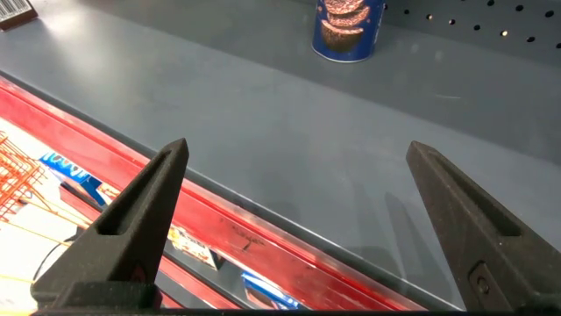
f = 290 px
Q1. Where along the depth axis is the spot at pixel [555, 209], counting from the camera? Round it.
A1. 21 cm.

Q2. i need the depth for the spot at pixel [486, 125]
Round it.
A2. 26 cm.

Q3. Between the spot at pixel [147, 50] and the spot at pixel [344, 170], which is at greater depth?
A3. The spot at pixel [147, 50].

Q4. Where along the depth axis is the spot at pixel [54, 88], counting from the camera? Round it.
A4. 30 cm.

Q5. Checking: how far is the spot at pixel [346, 227] from my camera right now? Round it.
A5. 20 cm.

Q6. What's the distance to the spot at pixel [191, 75] from the camera position? Round it.
A6. 31 cm.

